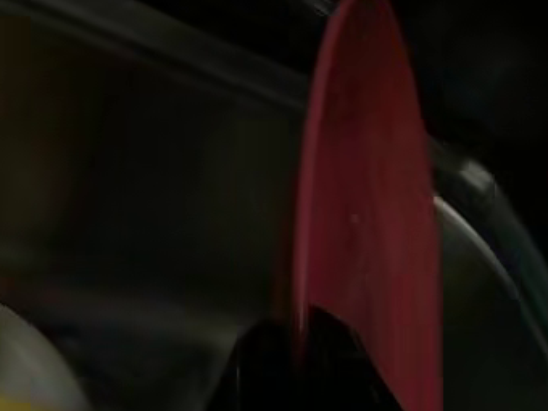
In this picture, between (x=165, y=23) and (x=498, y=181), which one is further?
(x=498, y=181)

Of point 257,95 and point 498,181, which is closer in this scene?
point 257,95

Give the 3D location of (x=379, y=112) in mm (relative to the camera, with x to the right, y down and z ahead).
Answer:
(35, -31, 220)

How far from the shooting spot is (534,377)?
34.5 centimetres

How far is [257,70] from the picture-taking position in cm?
30.2

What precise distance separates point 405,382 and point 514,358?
15.3 centimetres

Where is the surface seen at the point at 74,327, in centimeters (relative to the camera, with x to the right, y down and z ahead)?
(-11.3, 6.9, 35.8)

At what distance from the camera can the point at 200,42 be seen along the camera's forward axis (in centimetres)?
29.1

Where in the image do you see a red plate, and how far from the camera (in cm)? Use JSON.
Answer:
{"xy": [366, 182], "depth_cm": 22.1}

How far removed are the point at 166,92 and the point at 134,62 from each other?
21mm

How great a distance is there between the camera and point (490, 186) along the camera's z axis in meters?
0.402

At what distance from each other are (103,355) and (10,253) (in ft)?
0.280

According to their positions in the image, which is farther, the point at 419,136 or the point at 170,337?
the point at 170,337

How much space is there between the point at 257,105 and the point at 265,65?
0.78 inches

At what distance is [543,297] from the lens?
0.367 m

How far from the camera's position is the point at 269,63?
0.308 meters

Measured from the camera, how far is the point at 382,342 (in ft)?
0.728

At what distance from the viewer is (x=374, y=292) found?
0.223 m
